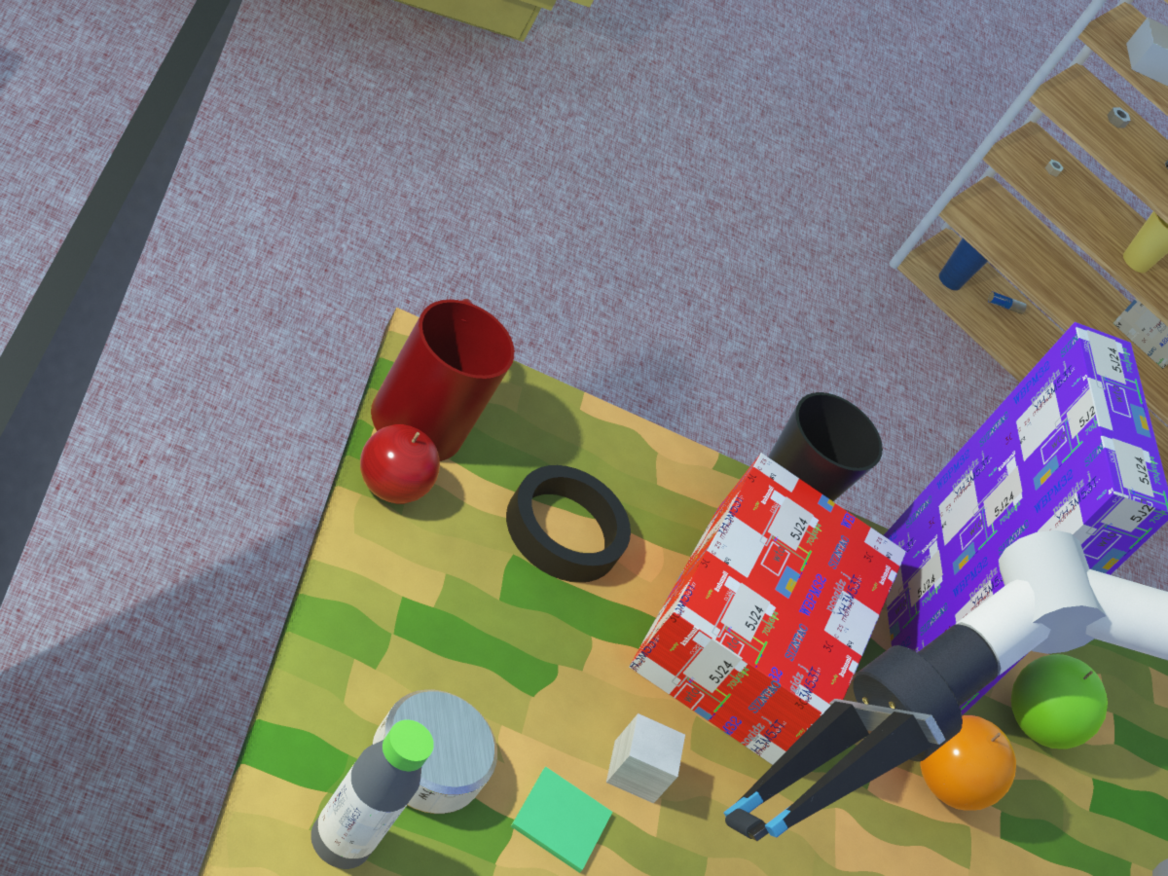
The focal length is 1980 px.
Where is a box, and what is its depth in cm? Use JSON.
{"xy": [1033, 482], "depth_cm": 156.3}
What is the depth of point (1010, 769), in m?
1.576
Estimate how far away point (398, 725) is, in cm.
125.8
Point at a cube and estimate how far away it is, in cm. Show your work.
Position in the image: (645, 758)
Edges: (631, 792), (661, 724)
Span in the image = √((661 − 631)² + (792 − 724)²) = 74 px
True span ≈ 5.5 cm
Distance from the camera = focal length × true span / span in the image = 1980 × 5.5 / 74 = 147.2 cm
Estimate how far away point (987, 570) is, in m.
1.588
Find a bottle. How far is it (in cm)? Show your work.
Position in the image: (372, 796)
Edges: (347, 775), (401, 812)
Span in the image = √((401 − 347)² + (812 − 775)²) = 65 px
True span ≈ 4.2 cm
Distance from the camera = focal length × true span / span in the image = 1980 × 4.2 / 65 = 127.9 cm
